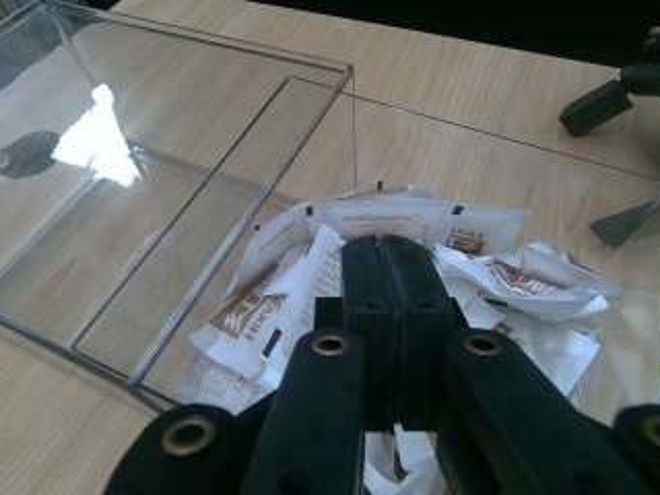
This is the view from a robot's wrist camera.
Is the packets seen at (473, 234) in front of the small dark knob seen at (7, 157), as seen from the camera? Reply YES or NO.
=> YES
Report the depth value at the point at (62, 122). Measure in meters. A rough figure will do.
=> 0.28 m
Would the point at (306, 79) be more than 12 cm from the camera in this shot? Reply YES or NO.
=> YES
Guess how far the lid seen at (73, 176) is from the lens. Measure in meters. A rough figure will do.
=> 0.31 m
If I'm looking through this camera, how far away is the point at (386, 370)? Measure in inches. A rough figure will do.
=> 3 in
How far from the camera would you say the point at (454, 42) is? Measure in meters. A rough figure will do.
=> 0.38 m
